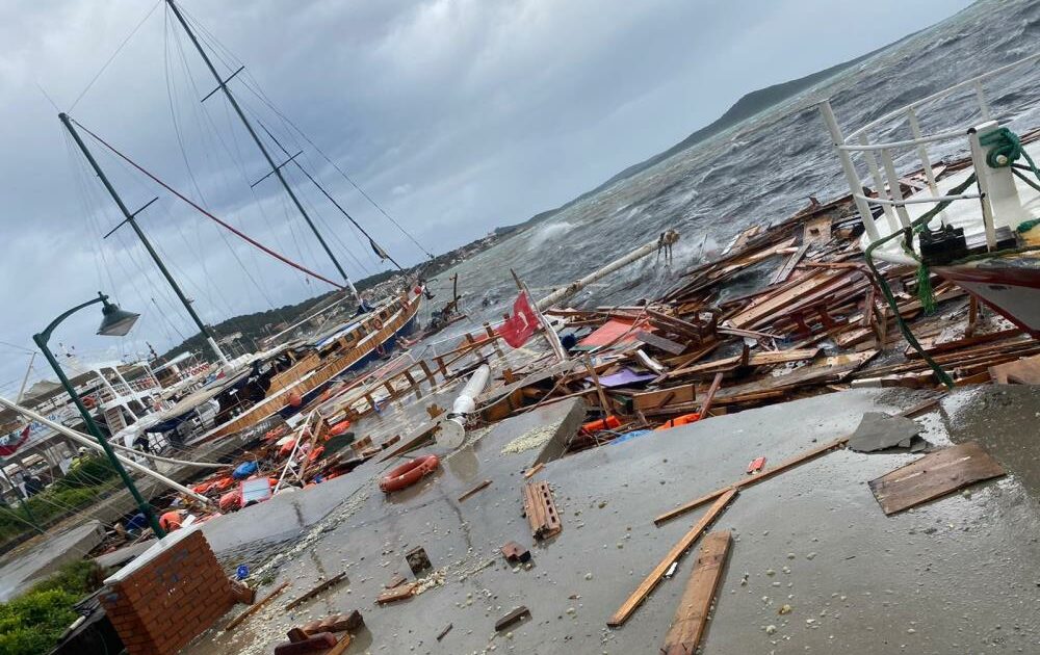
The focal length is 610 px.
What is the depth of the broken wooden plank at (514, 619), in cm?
410.9
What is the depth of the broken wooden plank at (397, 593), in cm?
509.8
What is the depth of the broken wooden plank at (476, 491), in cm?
663.9
